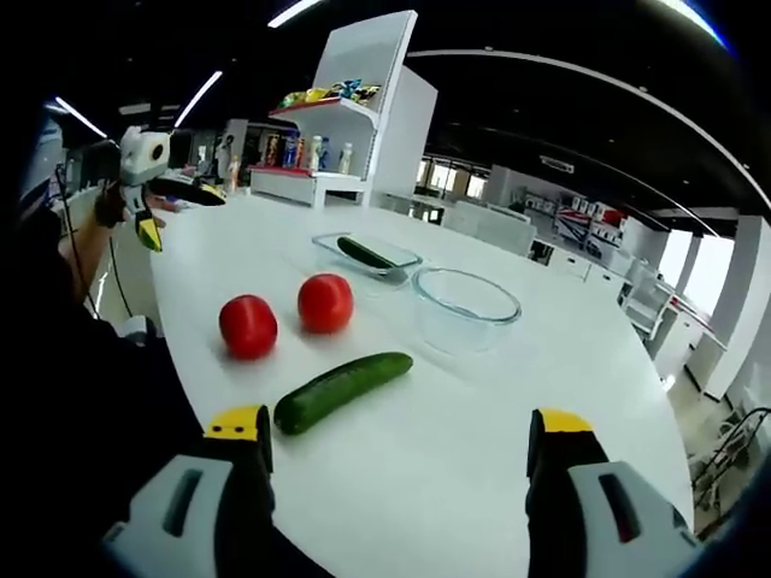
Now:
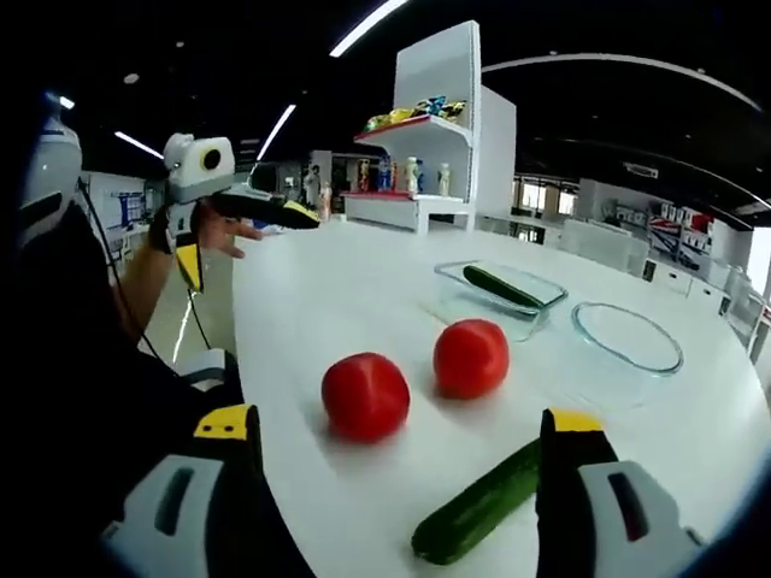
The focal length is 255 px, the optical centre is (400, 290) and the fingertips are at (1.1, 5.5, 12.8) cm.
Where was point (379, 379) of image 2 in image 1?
[256, 313]
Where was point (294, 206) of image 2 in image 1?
[205, 188]
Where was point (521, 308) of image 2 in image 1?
[375, 270]
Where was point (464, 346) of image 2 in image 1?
[318, 292]
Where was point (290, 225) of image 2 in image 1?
[202, 203]
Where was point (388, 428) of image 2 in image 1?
[262, 348]
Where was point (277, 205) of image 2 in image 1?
[196, 187]
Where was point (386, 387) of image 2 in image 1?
[260, 318]
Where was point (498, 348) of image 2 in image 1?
[342, 295]
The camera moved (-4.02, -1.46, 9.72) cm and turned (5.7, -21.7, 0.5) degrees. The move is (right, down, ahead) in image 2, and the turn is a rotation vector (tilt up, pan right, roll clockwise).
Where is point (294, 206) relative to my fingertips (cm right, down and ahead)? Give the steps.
Match in image 1: (205, 188)
Lens distortion: too large to triangulate
Depth by eye: about 26.6 cm
Right of the camera: about -12.3 cm
Down from the camera: about -9.7 cm
Offset = (right, down, depth) - fingertips = (-12.3, -9.7, 26.6) - (1.1, 5.5, 12.8) = (-13.4, -15.2, 13.8) cm
Would the fingertips close on that exact spot? no
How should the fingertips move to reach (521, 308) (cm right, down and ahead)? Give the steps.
Match in image 1: (375, 270)
Lens distortion: too large to triangulate
Depth by eye: about 28.3 cm
Right of the camera: about 14.5 cm
Down from the camera: about 2.3 cm
Offset = (right, down, depth) - fingertips = (14.5, 2.3, 28.3) - (1.1, 5.5, 12.8) = (13.4, -3.2, 15.5) cm
Would the fingertips close on that exact spot? no
